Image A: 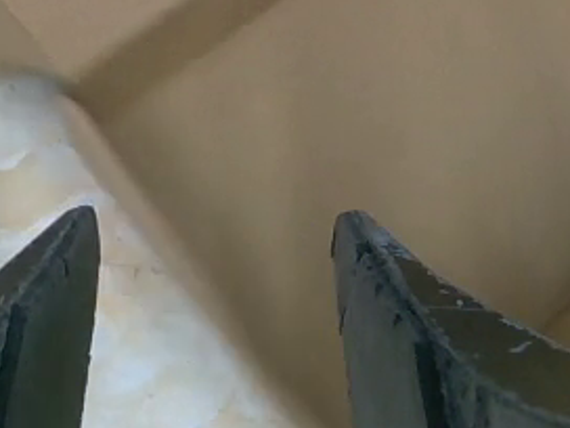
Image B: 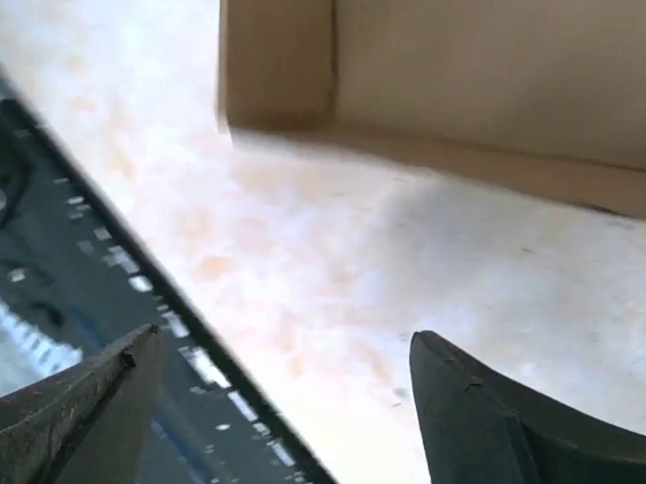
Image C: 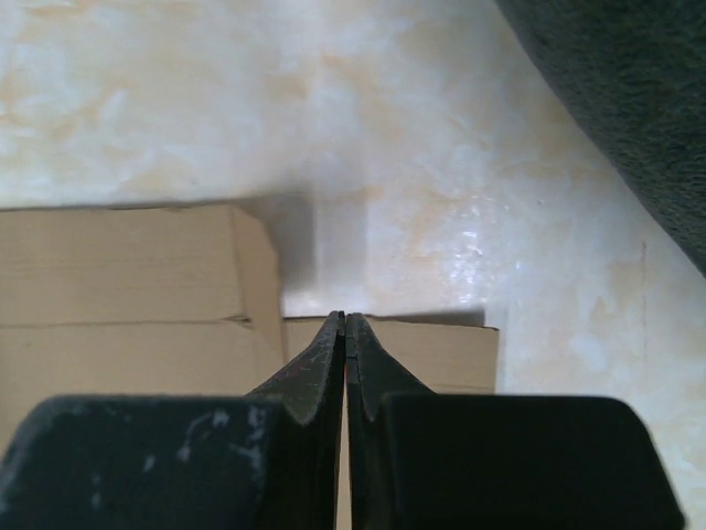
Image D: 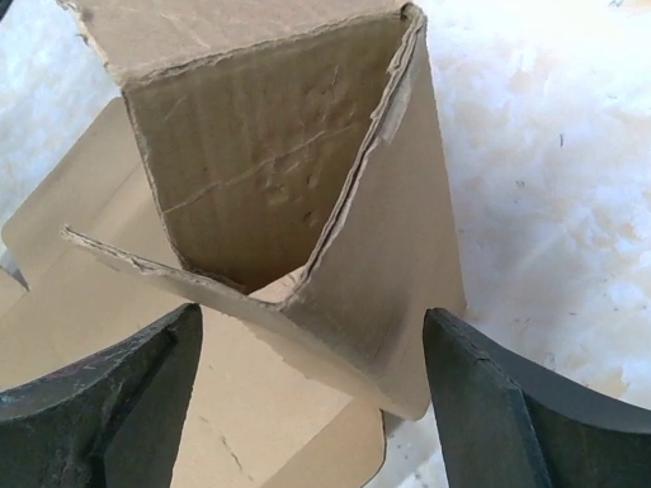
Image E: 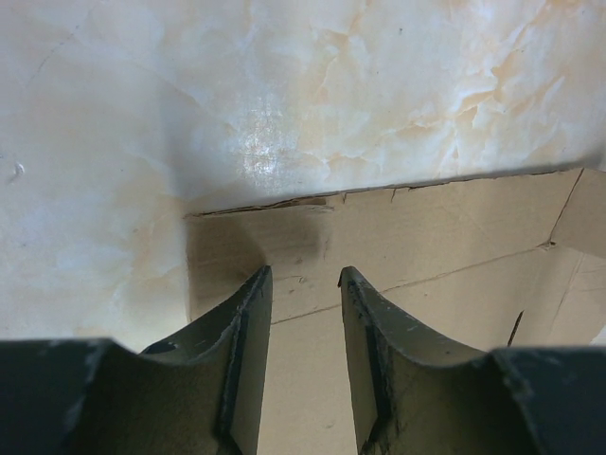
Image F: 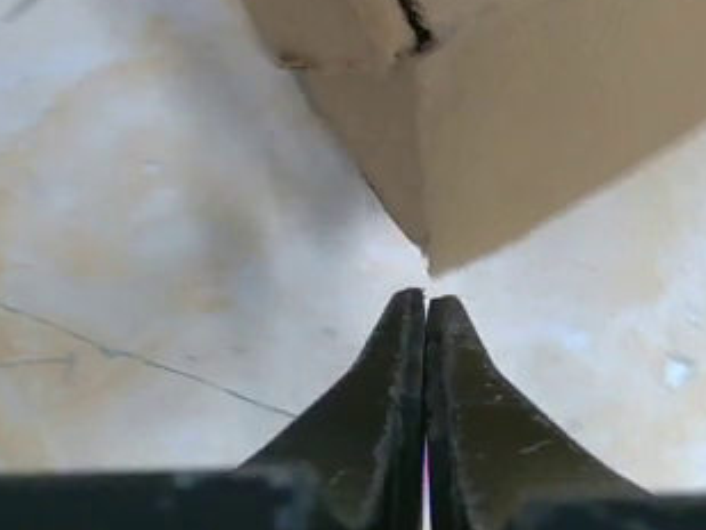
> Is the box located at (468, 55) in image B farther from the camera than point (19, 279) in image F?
yes
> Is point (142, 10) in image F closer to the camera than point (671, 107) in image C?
no
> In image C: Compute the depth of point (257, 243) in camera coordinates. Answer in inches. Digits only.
8
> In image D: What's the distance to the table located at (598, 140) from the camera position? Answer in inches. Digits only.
10
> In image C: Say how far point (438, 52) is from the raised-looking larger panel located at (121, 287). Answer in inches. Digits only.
7
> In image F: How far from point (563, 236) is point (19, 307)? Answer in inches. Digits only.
5
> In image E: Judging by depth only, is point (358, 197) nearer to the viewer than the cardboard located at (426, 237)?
yes
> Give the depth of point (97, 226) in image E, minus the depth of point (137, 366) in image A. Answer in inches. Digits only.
-8
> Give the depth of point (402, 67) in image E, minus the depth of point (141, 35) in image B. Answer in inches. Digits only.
-5
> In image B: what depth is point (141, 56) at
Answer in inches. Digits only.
11
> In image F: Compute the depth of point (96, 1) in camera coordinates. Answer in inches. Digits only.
6
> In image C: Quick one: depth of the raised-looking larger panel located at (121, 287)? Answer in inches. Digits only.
9
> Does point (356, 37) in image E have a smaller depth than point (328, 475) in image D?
yes
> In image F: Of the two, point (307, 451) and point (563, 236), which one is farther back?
point (563, 236)
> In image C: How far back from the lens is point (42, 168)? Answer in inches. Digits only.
8
